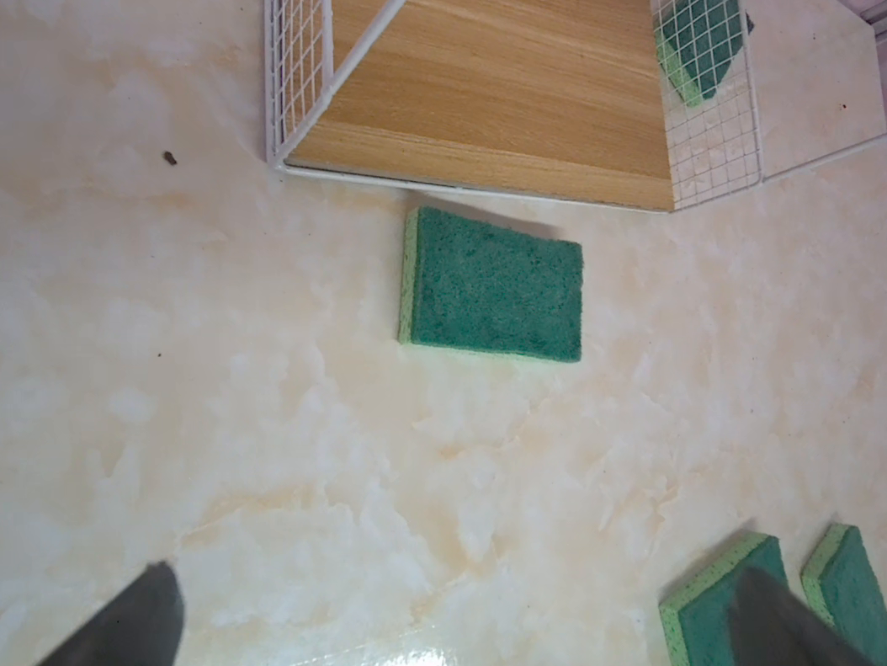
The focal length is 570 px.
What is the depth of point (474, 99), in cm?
33.7
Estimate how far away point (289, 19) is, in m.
0.29
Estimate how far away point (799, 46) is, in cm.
59.8
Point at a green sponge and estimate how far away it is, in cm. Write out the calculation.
Location: (491, 281)
Opposite edges: (486, 351), (500, 227)
Apparent span = √((500 - 486)² + (351 - 227)²) = 125 px
Actual span ≈ 6.7 cm
Depth = focal length × actual span / apparent span = 570 × 6.7 / 125 = 30.6 cm
